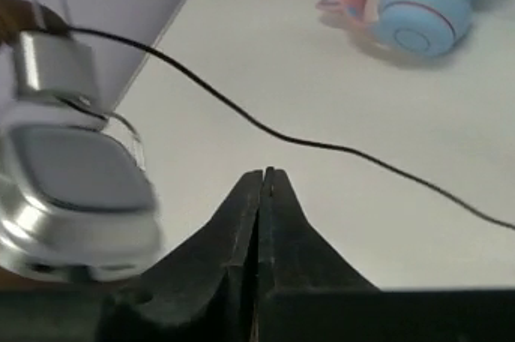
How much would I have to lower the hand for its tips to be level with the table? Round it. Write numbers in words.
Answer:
Thirty-two centimetres
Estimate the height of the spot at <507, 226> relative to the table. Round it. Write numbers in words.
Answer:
Zero centimetres
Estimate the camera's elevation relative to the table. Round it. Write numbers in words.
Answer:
Forty-two centimetres
